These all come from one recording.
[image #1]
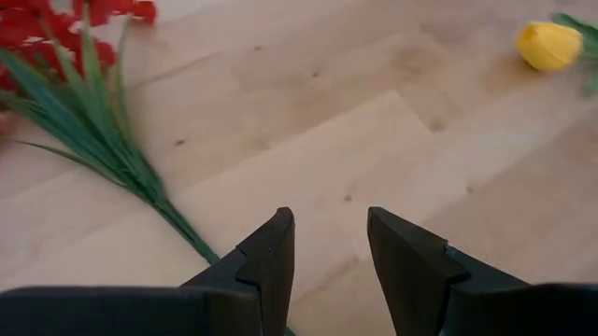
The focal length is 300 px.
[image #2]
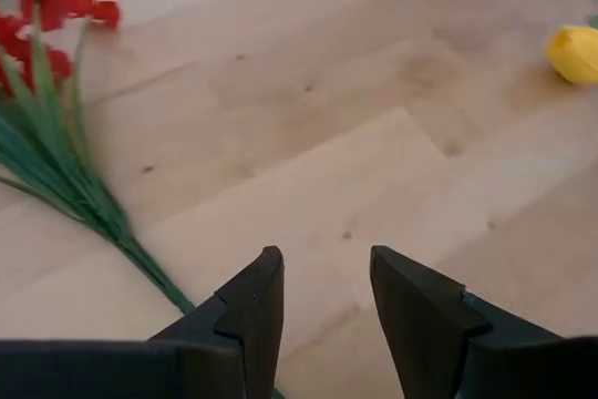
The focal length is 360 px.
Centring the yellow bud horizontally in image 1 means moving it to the left.
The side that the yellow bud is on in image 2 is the right.
